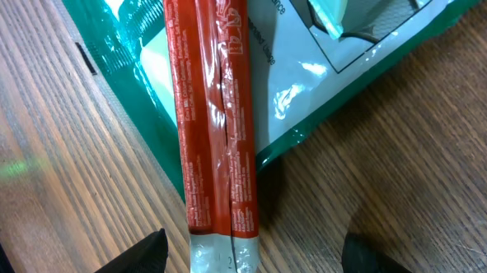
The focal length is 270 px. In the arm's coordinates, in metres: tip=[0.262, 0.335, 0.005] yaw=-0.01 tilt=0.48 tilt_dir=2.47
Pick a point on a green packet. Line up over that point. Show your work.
Green packet: at (315, 66)
Spot straight below the gripper: (253, 245)
Error right in the image ~ 0.020 m
Error up in the image ~ 0.059 m
Image right, in the arm's axes = (cos(yaw), sin(yaw)) = (cos(-0.01), sin(-0.01)) = (1.000, -0.010)
Image up, in the arm's axes = (-sin(yaw), cos(yaw)) = (0.010, 1.000)
Move = error right * image right + error up * image up = 0.020 * (1.000, -0.010) + 0.059 * (0.010, 1.000) = (0.021, 0.059) m
New position = tip + move = (0.262, 0.335) + (0.021, 0.059) = (0.283, 0.394) m
Distance to move = sqrt(0.021**2 + 0.059**2) = 0.063 m
Lined up before moving (within 0.02 m)? 0.063 >= 0.02, so no
